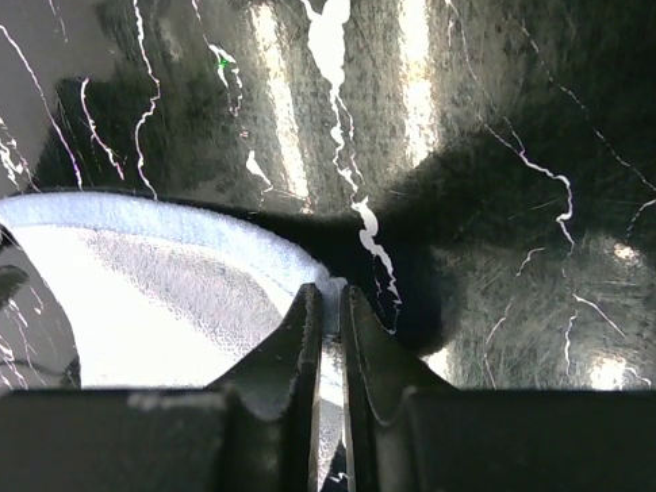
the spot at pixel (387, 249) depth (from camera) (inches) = 6
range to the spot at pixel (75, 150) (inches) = 9
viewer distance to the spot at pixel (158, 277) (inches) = 9
